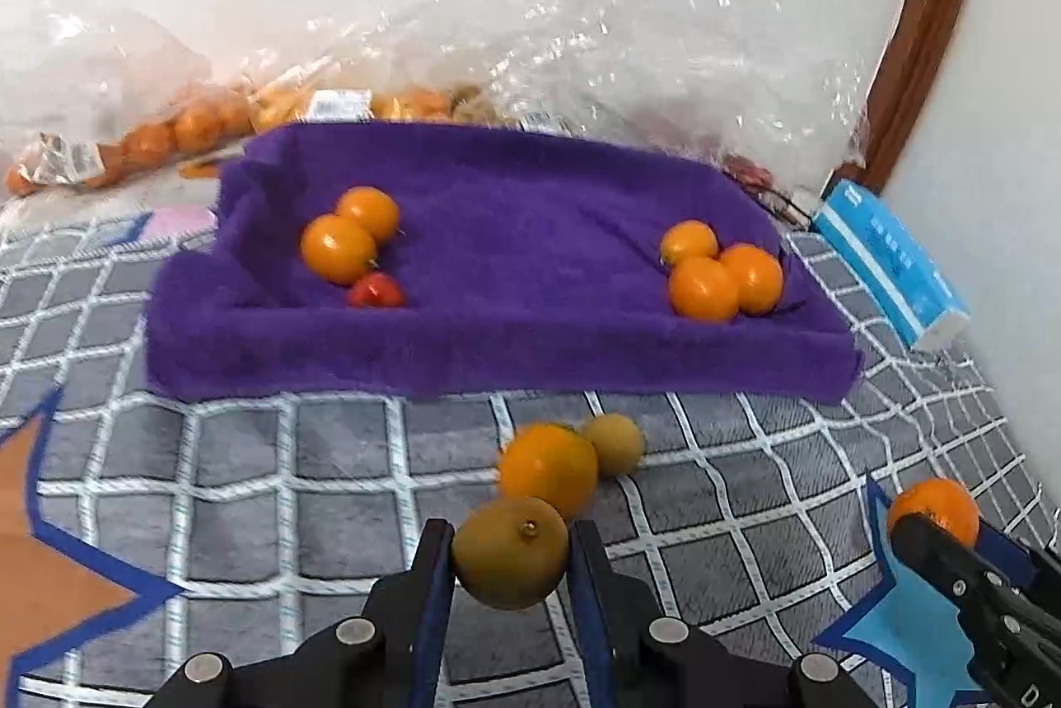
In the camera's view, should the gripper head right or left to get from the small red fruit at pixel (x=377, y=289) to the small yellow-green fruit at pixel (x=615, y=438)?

Right.

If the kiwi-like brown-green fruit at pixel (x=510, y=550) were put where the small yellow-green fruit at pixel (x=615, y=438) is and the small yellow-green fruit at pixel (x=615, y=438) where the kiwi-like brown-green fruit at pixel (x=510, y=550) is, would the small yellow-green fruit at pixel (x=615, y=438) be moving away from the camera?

No.

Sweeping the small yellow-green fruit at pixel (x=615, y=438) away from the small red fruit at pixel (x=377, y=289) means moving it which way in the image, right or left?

Right.

